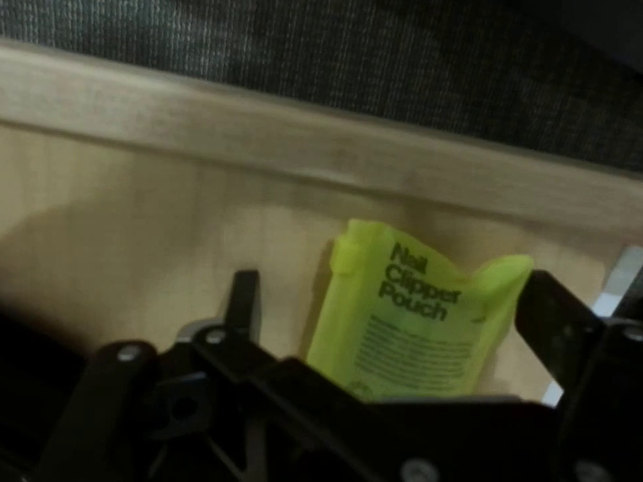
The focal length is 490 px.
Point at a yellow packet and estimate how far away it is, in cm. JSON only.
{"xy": [415, 318], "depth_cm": 14.2}
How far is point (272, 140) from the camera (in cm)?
13.2
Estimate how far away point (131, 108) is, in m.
0.126
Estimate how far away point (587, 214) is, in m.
0.145
